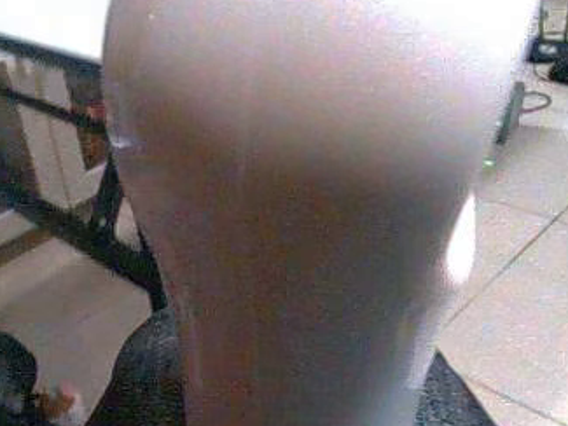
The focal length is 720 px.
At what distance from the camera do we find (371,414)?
5.5 centimetres

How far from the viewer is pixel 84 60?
1.500 ft

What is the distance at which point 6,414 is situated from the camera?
813 millimetres

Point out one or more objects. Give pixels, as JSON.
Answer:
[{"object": "pale handle", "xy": [325, 227]}]

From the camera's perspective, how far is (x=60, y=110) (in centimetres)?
74.4

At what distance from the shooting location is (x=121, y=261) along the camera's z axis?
64.5cm

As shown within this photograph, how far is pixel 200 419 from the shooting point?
2.24 inches
